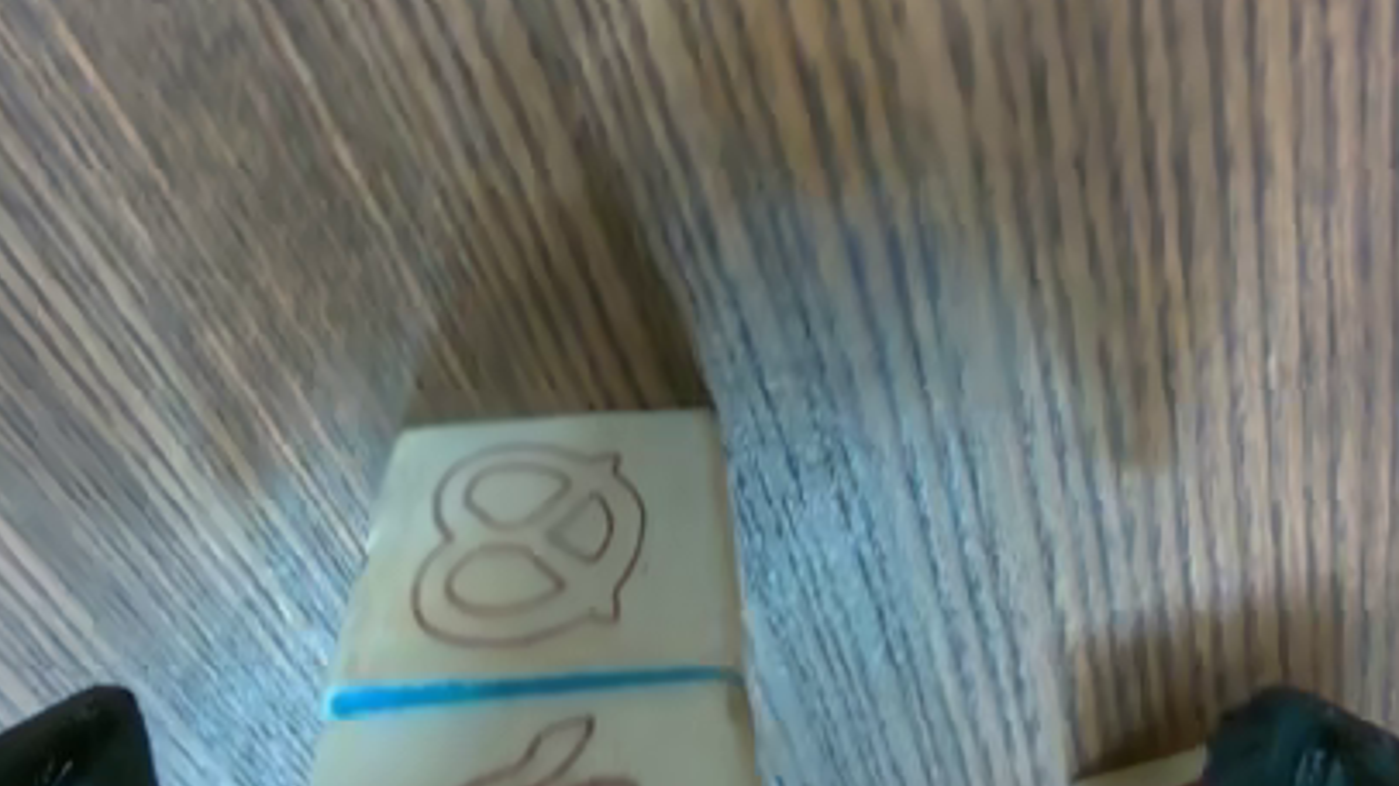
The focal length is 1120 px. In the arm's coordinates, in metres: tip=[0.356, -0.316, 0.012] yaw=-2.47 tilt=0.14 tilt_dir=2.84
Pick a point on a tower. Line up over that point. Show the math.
Tower: at (535, 632)
Going straight down, the gripper lands at: (679, 572)
Error right in the picture: about -0.012 m
Error up in the picture: about 0.020 m (measured in the arm's xy plane; from this camera angle, the point appears below the landing spot)
Picture right, in the arm's axes = (cos(yaw), sin(yaw)) = (cos(-2.47), sin(-2.47)) = (-0.783, -0.622)
Picture up, in the arm's axes = (-sin(yaw), cos(yaw)) = (0.622, -0.783)
Move = error right * picture right + error up * picture up = -0.012 * (-0.783, -0.622) + 0.020 * (0.622, -0.783) = (0.022, -0.008) m
Target = tip + move = (0.356, -0.316) + (0.022, -0.008) = (0.378, -0.324) m
Distance to move = sqrt(0.022^2 + (-0.008)^2) = 0.023 m
Lined up to begin with (within 0.02 m)? 0.023 >= 0.02, so no
